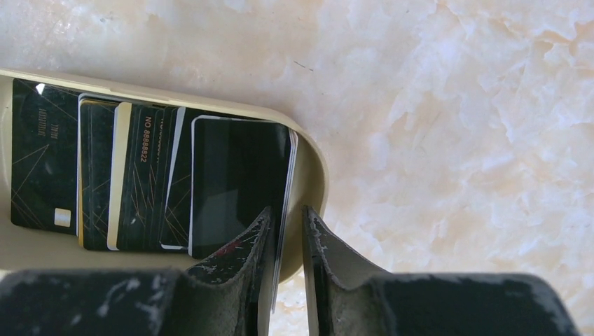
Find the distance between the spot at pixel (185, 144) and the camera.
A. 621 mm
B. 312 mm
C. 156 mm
C. 156 mm
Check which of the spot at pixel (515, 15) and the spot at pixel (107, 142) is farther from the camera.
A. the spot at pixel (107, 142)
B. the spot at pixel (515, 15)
B. the spot at pixel (515, 15)
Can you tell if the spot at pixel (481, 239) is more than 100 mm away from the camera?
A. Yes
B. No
A. Yes
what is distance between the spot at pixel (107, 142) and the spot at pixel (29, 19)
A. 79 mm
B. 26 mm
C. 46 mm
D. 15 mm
A. 79 mm
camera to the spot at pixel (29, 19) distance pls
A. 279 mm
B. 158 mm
B. 158 mm
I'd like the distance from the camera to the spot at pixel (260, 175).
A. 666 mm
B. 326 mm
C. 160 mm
C. 160 mm
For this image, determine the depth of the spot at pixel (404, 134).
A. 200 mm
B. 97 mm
A. 200 mm
